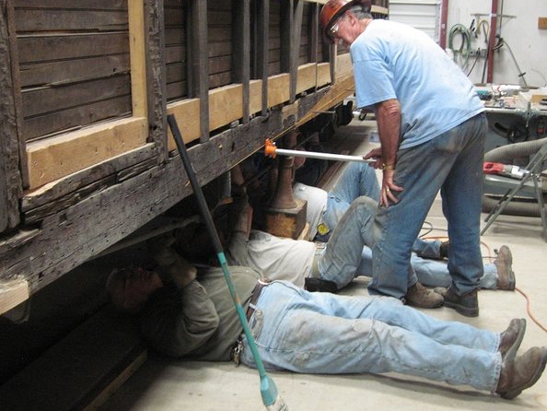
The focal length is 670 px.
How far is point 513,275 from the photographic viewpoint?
4.73 metres

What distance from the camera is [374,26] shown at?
3.99m

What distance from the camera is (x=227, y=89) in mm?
3638

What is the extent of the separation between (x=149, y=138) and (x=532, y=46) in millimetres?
13090

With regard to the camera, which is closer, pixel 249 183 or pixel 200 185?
pixel 200 185

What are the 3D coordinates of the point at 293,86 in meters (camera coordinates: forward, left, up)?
(4.90, -0.15, 0.88)

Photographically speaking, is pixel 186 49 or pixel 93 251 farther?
pixel 186 49

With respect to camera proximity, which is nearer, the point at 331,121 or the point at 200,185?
the point at 200,185

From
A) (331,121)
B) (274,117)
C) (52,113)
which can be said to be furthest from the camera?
(331,121)

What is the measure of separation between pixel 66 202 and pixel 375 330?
1.73 m

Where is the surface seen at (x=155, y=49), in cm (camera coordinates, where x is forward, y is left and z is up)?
(268, 48, 63)

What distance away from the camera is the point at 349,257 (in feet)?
14.3

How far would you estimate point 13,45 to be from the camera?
1.84 metres

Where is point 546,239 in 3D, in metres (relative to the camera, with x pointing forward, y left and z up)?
(5.80, -2.38, -0.29)

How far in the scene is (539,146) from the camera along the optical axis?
642 cm

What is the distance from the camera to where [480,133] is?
13.3ft

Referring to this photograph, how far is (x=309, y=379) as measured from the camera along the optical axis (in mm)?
3448

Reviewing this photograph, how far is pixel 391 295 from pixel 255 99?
1.48 metres

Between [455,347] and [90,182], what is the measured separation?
1907mm

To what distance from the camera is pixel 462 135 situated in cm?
391

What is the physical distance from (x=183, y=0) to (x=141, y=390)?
6.32 ft

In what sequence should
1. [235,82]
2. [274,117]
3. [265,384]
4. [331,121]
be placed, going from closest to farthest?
[265,384] → [235,82] → [274,117] → [331,121]

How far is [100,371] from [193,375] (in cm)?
48
